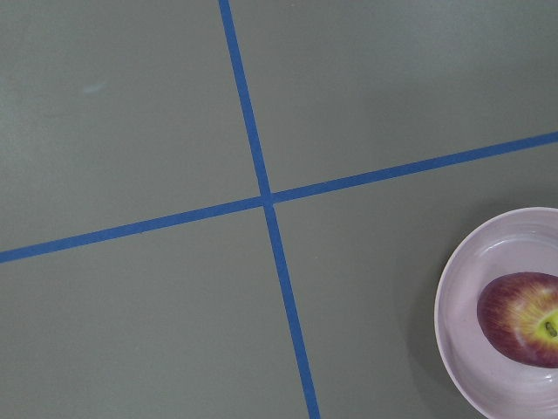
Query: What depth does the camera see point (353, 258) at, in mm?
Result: 386
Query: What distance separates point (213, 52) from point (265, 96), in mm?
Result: 69
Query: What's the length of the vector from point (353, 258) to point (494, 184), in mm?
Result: 158
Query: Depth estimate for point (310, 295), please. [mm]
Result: 382
